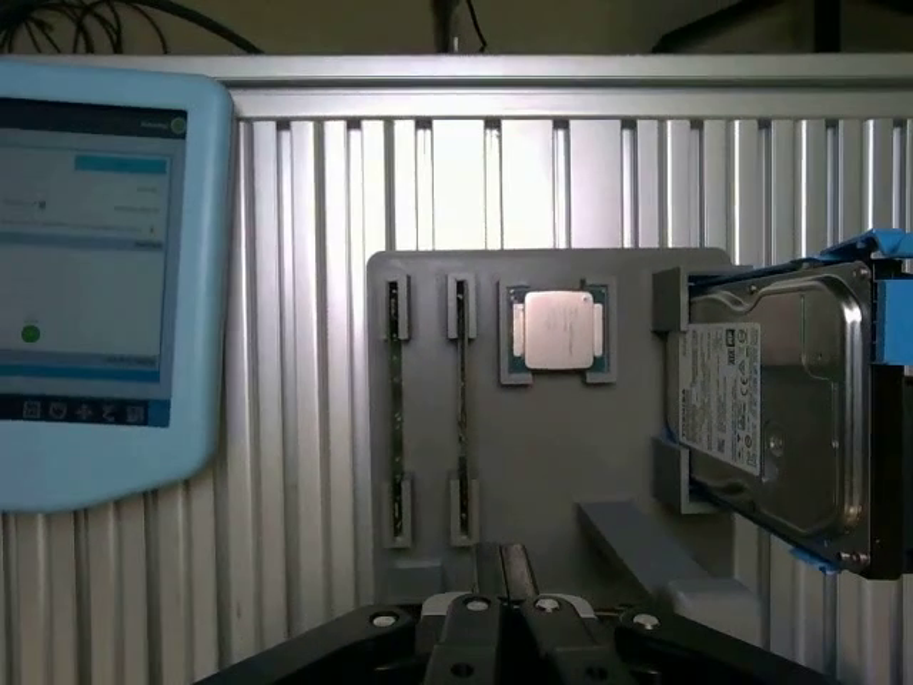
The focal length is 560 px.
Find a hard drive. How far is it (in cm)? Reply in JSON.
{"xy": [788, 417], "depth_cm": 20.4}
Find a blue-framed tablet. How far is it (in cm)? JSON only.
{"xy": [116, 156], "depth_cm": 28.8}
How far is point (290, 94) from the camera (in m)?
0.323
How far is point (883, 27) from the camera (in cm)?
111.5
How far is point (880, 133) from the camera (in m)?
0.329
